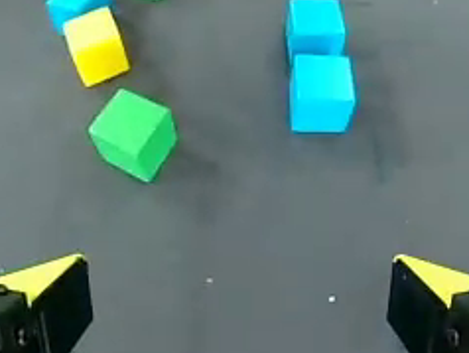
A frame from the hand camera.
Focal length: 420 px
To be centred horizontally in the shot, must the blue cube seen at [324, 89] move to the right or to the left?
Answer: left
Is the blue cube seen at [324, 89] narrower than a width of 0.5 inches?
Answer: No
